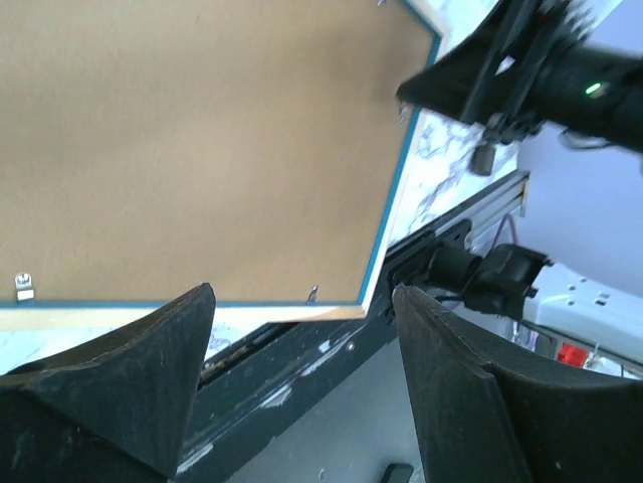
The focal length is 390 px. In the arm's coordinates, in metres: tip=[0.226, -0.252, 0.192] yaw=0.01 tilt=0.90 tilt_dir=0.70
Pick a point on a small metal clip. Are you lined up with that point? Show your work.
Small metal clip: pixel (25, 292)
Spot straight below the gripper: (136, 211)
Gap right in the image ≈ -0.071 m
Gap up in the image ≈ -0.037 m
Image right, in the arm's axes = (cos(yaw), sin(yaw)) = (cos(0.01), sin(0.01)) = (1.000, 0.010)
Image up, in the arm's axes = (-sin(yaw), cos(yaw)) = (-0.010, 1.000)
Move = gap right × image right + gap up × image up = -0.071 × (1.000, 0.010) + (-0.037) × (-0.010, 1.000) = (-0.071, -0.038) m
Target = tip + move = (0.226, -0.252) + (-0.071, -0.038) = (0.155, -0.290) m
Length of the move = √((-0.071)² + (-0.038)²) = 0.081 m
Lined up (within 0.02 m)? 0.081 ≥ 0.02, so no
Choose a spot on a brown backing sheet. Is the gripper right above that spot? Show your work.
Brown backing sheet: pixel (191, 141)
Spot straight below the gripper: (136, 211)
Gap right in the image ≈ 0.045 m
Gap up in the image ≈ 0.044 m
Image right, in the arm's axes = (cos(yaw), sin(yaw)) = (cos(0.01), sin(0.01)) = (1.000, 0.010)
Image up, in the arm's axes = (-sin(yaw), cos(yaw)) = (-0.010, 1.000)
Move = gap right × image right + gap up × image up = 0.045 × (1.000, 0.010) + 0.044 × (-0.010, 1.000) = (0.045, 0.044) m
Target = tip + move = (0.226, -0.252) + (0.045, 0.044) = (0.271, -0.208) m
Length of the move = √(0.045² + 0.044²) = 0.063 m
Lined up (within 0.02 m)? 0.063 ≥ 0.02, so no
